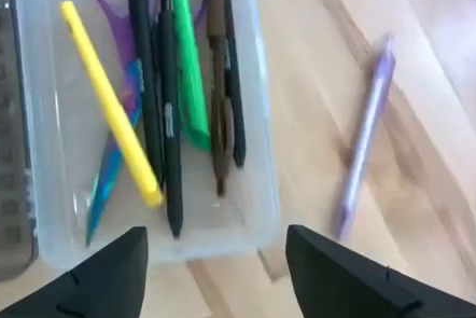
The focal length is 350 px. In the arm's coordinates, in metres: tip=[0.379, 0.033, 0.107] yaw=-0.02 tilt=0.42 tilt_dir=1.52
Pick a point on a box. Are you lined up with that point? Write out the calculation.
Box: at (224, 224)
Going straight down, the gripper lands at: (205, 226)
Error right in the picture ~ 0.013 m
Error up in the picture ~ 0.001 m
Picture right, in the arm's axes = (cos(yaw), sin(yaw)) = (cos(-0.02), sin(-0.02)) = (1.000, -0.020)
Picture up, in the arm's axes = (-sin(yaw), cos(yaw)) = (0.020, 1.000)
Move = error right * picture right + error up * picture up = 0.013 * (1.000, -0.020) + 0.001 * (0.020, 1.000) = (0.013, 0.001) m
Target = tip + move = (0.379, 0.033) + (0.013, 0.001) = (0.392, 0.034) m
Distance to move = sqrt(0.013**2 + 0.001**2) = 0.013 m
Lined up (within 0.02 m)? 0.013 < 0.02, so yes
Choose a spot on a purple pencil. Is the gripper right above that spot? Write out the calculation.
Purple pencil: at (363, 133)
Going straight down, the gripper lands at: (205, 226)
Error right in the picture ~ 0.108 m
Error up in the picture ~ 0.063 m
Picture right, in the arm's axes = (cos(yaw), sin(yaw)) = (cos(-0.02), sin(-0.02)) = (1.000, -0.020)
Picture up, in the arm's axes = (-sin(yaw), cos(yaw)) = (0.020, 1.000)
Move = error right * picture right + error up * picture up = 0.108 * (1.000, -0.020) + 0.063 * (0.020, 1.000) = (0.109, 0.061) m
Target = tip + move = (0.379, 0.033) + (0.109, 0.061) = (0.488, 0.094) m
Distance to move = sqrt(0.109**2 + 0.061**2) = 0.125 m
Lined up (within 0.02 m)? 0.125 >= 0.02, so no
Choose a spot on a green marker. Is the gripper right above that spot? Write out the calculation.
Green marker: at (191, 79)
Going straight down, the gripper lands at: (205, 226)
Error right in the picture ~ -0.010 m
Error up in the picture ~ 0.091 m
Picture right, in the arm's axes = (cos(yaw), sin(yaw)) = (cos(-0.02), sin(-0.02)) = (1.000, -0.020)
Picture up, in the arm's axes = (-sin(yaw), cos(yaw)) = (0.020, 1.000)
Move = error right * picture right + error up * picture up = -0.010 * (1.000, -0.020) + 0.091 * (0.020, 1.000) = (-0.008, 0.091) m
Target = tip + move = (0.379, 0.033) + (-0.008, 0.091) = (0.371, 0.124) m
Distance to move = sqrt((-0.008)**2 + 0.091**2) = 0.091 m
Lined up (within 0.02 m)? 0.091 >= 0.02, so no
